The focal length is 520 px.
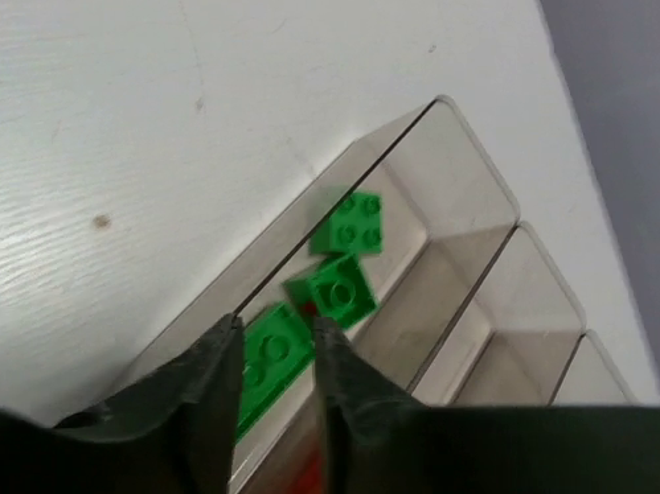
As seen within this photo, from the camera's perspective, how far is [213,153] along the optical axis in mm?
244

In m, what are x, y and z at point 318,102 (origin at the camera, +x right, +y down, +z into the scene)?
(-0.007, -0.078, 0.285)

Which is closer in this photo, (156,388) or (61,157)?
(156,388)

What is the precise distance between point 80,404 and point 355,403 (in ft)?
0.511

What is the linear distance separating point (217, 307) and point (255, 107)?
0.103 meters

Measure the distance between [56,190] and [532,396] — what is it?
252 millimetres

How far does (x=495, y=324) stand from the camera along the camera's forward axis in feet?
1.121

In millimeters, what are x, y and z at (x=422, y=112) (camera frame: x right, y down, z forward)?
(42, -61, 243)

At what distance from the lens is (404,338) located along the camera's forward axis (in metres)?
0.248

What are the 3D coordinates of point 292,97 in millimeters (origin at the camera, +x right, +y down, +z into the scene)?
(-20, -79, 276)

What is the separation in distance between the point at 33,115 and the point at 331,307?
150 millimetres

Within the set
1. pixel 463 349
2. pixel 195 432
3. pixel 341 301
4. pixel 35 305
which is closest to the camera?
pixel 195 432

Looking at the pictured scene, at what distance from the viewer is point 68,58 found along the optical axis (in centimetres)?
21.0

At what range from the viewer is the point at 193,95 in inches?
9.52

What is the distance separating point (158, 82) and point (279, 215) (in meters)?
0.084

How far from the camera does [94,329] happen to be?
0.201 m

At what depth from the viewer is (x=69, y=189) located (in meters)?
0.203

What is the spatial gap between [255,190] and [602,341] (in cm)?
32.0

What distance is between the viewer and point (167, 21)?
0.239m

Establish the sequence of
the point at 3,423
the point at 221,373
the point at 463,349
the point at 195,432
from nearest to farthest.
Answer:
1. the point at 3,423
2. the point at 195,432
3. the point at 221,373
4. the point at 463,349

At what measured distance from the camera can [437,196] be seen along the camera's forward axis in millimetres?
304

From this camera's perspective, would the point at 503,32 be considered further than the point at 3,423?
Yes

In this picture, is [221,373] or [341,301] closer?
[221,373]
